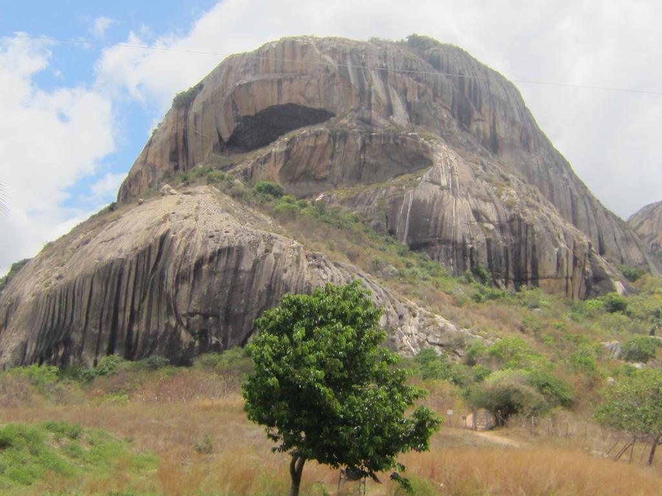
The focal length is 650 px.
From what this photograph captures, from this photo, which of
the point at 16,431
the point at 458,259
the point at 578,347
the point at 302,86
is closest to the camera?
the point at 16,431

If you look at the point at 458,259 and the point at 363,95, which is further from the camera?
the point at 363,95

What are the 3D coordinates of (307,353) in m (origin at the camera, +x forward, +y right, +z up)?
(11.59, -0.42, -1.88)

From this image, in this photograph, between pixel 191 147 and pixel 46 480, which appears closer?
pixel 46 480

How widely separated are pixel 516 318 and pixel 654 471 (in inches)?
1014

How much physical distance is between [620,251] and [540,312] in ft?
112

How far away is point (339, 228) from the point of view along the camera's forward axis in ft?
166

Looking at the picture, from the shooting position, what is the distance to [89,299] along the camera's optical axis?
34625 millimetres

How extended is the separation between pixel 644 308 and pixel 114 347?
4177cm

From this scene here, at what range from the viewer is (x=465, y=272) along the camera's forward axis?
52.6 metres

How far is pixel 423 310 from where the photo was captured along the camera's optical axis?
38844mm

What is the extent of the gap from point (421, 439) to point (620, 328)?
40.0m

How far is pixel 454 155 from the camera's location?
6109 centimetres

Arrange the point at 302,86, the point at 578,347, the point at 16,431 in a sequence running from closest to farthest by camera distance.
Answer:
the point at 16,431 → the point at 578,347 → the point at 302,86

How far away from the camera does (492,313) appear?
140ft

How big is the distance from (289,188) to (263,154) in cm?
448

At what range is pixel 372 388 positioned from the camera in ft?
39.7

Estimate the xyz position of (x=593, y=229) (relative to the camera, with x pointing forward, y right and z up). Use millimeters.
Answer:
(76062, 30552, 2147)

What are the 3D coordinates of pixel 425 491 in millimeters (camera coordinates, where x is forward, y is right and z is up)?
(13930, 2008, -5195)

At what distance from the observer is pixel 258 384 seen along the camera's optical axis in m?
11.9

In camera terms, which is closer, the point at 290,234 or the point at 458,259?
the point at 290,234

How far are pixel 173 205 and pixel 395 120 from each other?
3128cm

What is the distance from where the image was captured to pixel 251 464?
1617cm
